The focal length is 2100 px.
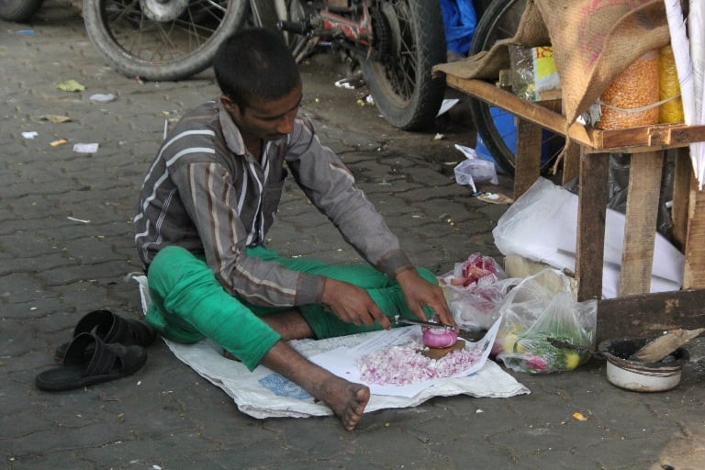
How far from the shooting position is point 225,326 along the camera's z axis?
5.63m

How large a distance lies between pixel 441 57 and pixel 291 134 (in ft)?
13.0

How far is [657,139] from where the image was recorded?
5645 millimetres

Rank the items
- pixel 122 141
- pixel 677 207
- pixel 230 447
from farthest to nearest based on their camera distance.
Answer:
pixel 122 141 > pixel 677 207 > pixel 230 447

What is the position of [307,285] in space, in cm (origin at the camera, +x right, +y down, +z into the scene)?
(-13, 14, 581)

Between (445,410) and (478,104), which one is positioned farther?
(478,104)

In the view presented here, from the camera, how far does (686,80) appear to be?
18.3 feet

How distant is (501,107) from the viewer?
22.3 ft

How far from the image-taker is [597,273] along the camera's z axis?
6230 mm

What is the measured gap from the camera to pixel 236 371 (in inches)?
237

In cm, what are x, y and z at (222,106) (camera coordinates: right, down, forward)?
(-37, -37, 597)

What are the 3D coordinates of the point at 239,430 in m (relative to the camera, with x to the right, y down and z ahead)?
(-0.30, 0.51, 5.51)

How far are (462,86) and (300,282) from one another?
1.75 meters

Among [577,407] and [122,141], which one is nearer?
[577,407]

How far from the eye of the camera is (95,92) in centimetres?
1256

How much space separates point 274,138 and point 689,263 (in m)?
1.33

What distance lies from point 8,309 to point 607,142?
2.34 meters

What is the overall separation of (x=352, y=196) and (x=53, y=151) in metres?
4.31

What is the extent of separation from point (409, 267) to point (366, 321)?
0.47m

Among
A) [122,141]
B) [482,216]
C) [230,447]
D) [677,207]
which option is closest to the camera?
[230,447]

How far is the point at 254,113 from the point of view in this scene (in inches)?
224

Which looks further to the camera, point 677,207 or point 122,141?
point 122,141

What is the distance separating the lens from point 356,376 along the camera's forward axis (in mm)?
5902
